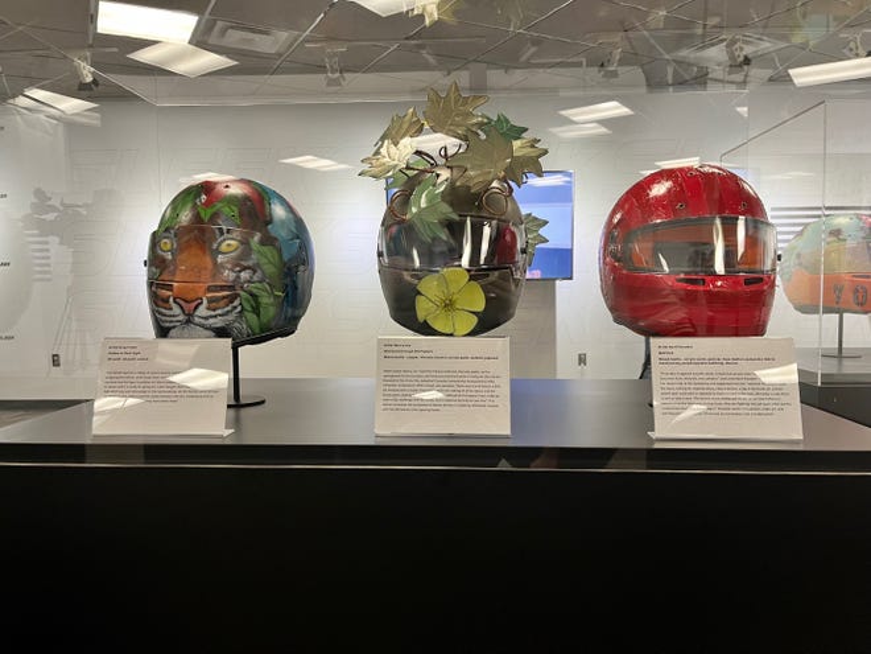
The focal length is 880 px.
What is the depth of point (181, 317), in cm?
146.4
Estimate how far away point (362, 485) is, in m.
1.205
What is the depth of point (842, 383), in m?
2.113
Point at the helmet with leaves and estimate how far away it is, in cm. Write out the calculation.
Position in the image: (453, 217)
Edge pixels: (453, 333), (455, 85)
Apparent span = sqrt((455 - 453)^2 + (333 - 85)^2) = 248 px
Actual span: about 39.9 cm
Depth = focal length * actual span / apparent span = 880 * 39.9 / 248 = 141.6 cm
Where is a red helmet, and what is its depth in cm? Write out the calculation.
Position in the image: (689, 255)
Edge pixels: (601, 241), (776, 271)
Apparent span = sqrt((776 - 601)^2 + (271 - 241)^2) = 178 px
Actual span: about 29.0 cm
Depth = focal length * actual span / apparent span = 880 * 29.0 / 178 = 143.4 cm
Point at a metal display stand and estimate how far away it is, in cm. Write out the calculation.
Position in the image: (235, 387)
Edge pixels: (232, 345), (247, 406)
Apparent span = sqrt((247 - 232)^2 + (406 - 345)^2) = 63 px
Actual span: about 11.1 cm
Depth = focal length * actual span / apparent span = 880 * 11.1 / 63 = 155.0 cm
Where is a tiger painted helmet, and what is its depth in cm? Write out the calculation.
Position in the image: (228, 263)
Edge pixels: (148, 300), (306, 229)
Apparent span = sqrt((306 - 148)^2 + (300 - 229)^2) = 173 px
Actual span: about 29.0 cm
Depth = focal length * actual span / apparent span = 880 * 29.0 / 173 = 147.5 cm
